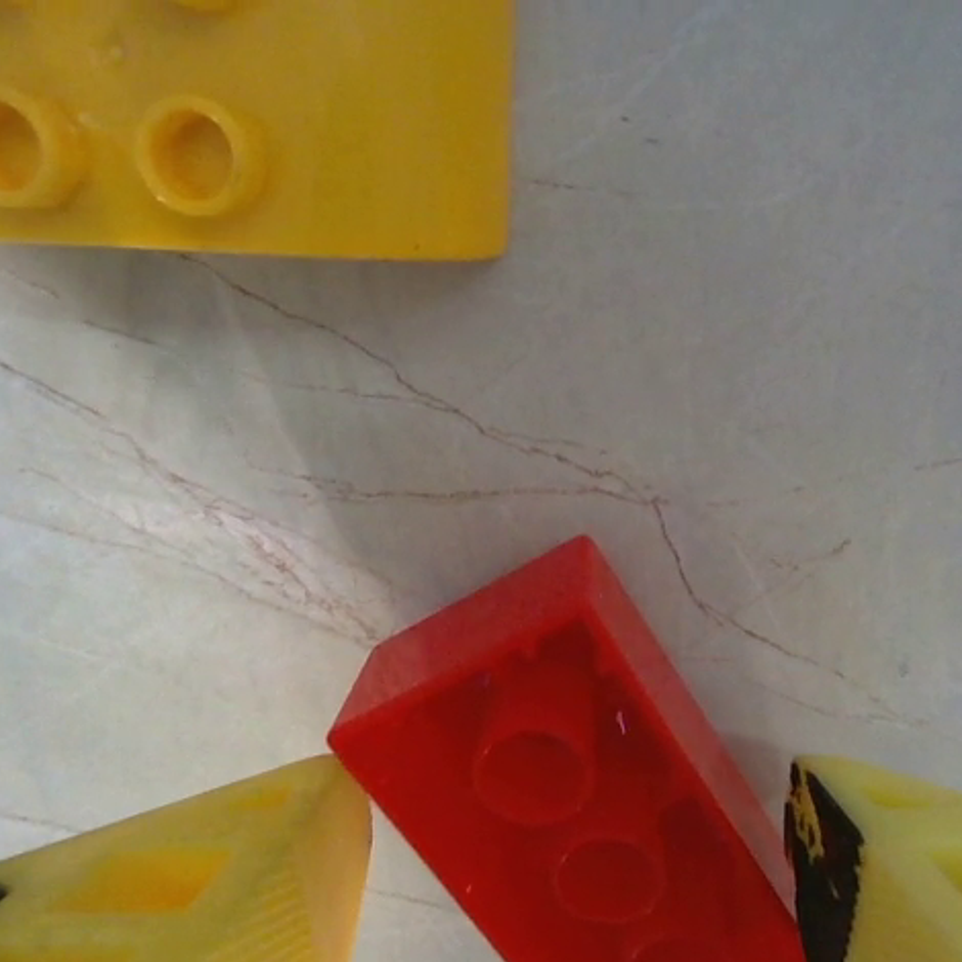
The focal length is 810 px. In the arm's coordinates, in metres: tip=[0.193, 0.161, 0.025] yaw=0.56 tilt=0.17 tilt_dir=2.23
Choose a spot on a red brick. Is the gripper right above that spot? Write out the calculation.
Red brick: at (574, 799)
Going straight down, the gripper lands at: (576, 797)
Offset right in the image: about 0.000 m
Offset up in the image: about 0.004 m
Image right, in the arm's axes = (cos(yaw), sin(yaw)) = (cos(0.56), sin(0.56)) = (0.847, 0.531)
Image up, in the arm's axes = (-sin(yaw), cos(yaw)) = (-0.531, 0.847)
Move = offset right * image right + offset up * image up = 0.000 * (0.847, 0.531) + 0.004 * (-0.531, 0.847) = (-0.002, 0.003) m
Goal = tip + move = (0.193, 0.161) + (-0.002, 0.003) = (0.191, 0.164) m
Distance to move = sqrt((-0.002)^2 + 0.003^2) = 0.004 m
Lined up (within 0.02 m)? 0.004 < 0.02, so yes
